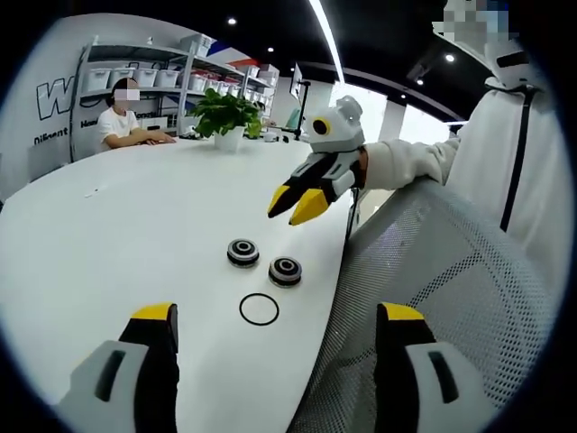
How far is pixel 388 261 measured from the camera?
0.23 metres

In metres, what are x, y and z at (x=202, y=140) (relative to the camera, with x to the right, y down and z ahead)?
(-0.536, -0.519, 1.081)

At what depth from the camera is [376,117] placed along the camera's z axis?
446.0cm

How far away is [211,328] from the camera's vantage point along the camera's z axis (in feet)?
0.52

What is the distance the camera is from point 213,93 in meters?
0.71

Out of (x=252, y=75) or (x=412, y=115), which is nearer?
(x=252, y=75)

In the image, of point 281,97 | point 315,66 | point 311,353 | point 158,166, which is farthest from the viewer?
point 281,97

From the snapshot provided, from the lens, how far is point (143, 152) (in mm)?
674

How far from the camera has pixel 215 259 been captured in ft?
0.81

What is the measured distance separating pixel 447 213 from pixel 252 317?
266 mm

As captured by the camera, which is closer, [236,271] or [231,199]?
[236,271]

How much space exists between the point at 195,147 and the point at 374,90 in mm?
5630

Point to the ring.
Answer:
(260,309)

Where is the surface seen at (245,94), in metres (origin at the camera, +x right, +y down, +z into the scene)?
(-0.770, -2.482, 3.113)

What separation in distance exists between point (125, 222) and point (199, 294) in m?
0.22

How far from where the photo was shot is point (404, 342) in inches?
2.39

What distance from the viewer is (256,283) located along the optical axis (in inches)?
8.97

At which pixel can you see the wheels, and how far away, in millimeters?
(242, 252), 247 millimeters

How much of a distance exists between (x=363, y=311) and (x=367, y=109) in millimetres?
5859
